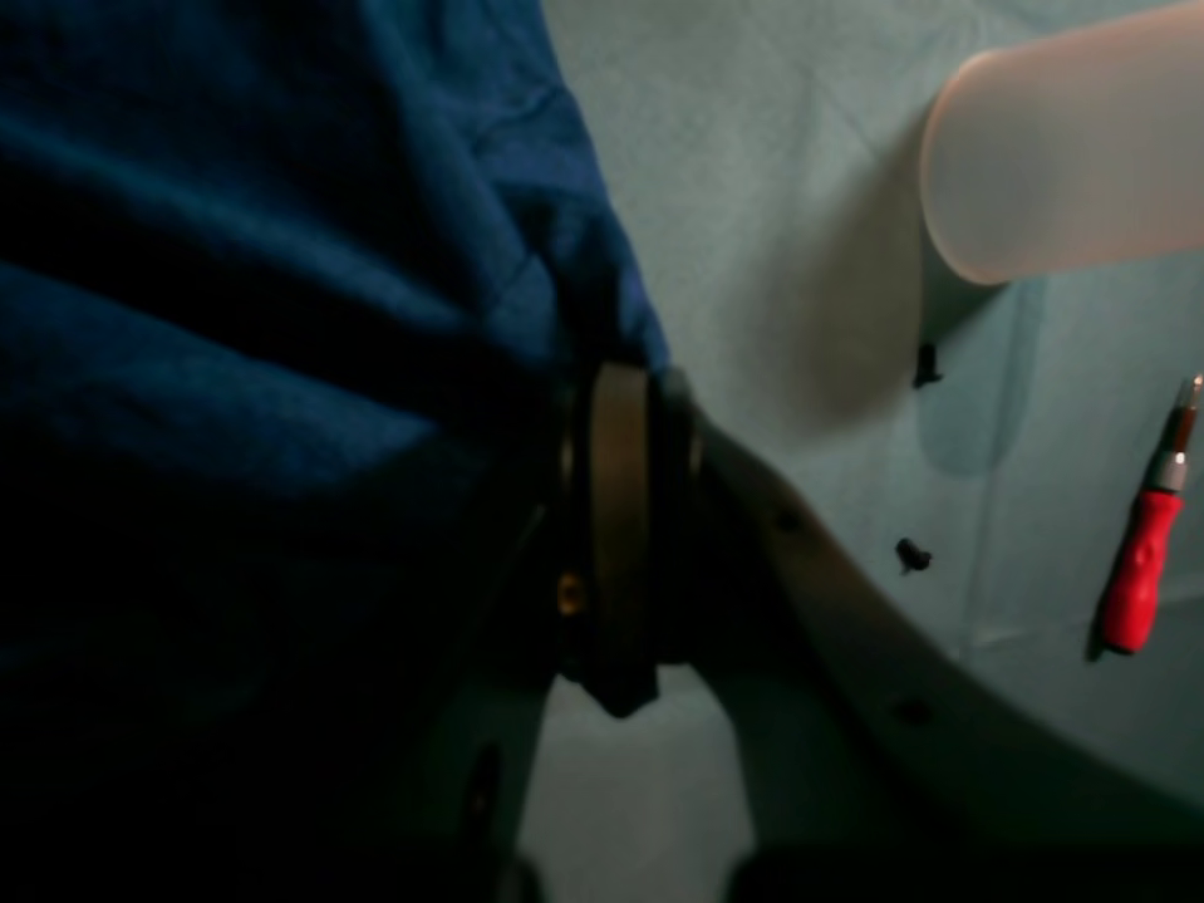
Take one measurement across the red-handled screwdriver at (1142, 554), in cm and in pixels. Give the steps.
Actual span: about 14.8 cm
Edge pixels: (1119, 649), (1185, 383)
Span in the image = sqrt((1185 - 1119)^2 + (649 - 383)^2) = 274 px
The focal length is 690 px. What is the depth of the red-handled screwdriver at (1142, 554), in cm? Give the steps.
Depth = focal length * actual span / span in the image = 690 * 14.8 / 274 = 37.3 cm
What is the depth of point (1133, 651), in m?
0.368
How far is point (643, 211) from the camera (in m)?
0.202
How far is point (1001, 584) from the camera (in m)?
0.322
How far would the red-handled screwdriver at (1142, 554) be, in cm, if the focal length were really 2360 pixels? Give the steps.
Depth = focal length * actual span / span in the image = 2360 * 14.8 / 274 = 127.5 cm
